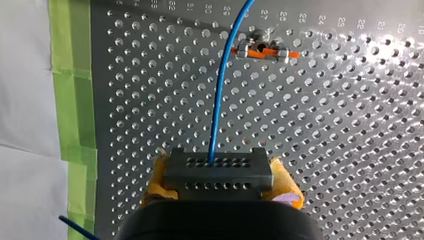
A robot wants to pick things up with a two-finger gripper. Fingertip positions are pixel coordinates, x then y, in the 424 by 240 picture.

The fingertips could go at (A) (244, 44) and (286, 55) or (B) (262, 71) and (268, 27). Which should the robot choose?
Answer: B

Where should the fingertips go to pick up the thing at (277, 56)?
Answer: [[262, 72], [270, 25]]

